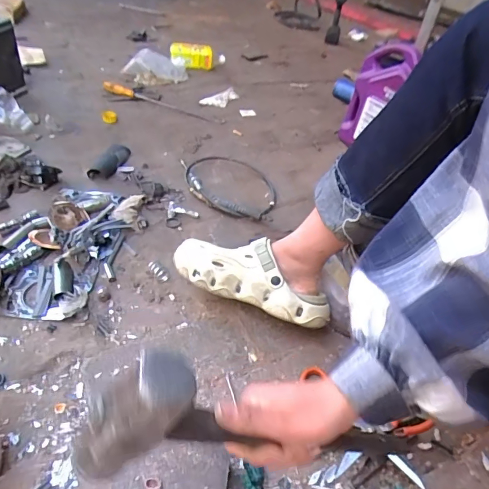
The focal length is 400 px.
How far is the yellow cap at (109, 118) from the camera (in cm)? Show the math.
Opposite edges: (101, 117), (117, 117)
True size across the view ≈ 4.1 cm
Size in pixels = 117 - 101 = 16 px
Distance = focal length · true size / size in pixels = 400 · 4.1 / 16 = 102.5 cm
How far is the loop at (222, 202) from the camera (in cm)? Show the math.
Opposite edges: (186, 167), (276, 205)
True size across the view ≈ 21.8 cm
Size in pixels = √((276 - 186)² + (205 - 167)²) = 98 px
Distance = focal length · true size / size in pixels = 400 · 21.8 / 98 = 89.0 cm
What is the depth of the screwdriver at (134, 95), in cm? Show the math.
Opposite edges: (104, 89), (209, 119)
True size across the view ≈ 30.7 cm
Size in pixels = √((209 - 104)² + (119 - 89)²) = 109 px
Distance = focal length · true size / size in pixels = 400 · 30.7 / 109 = 112.7 cm
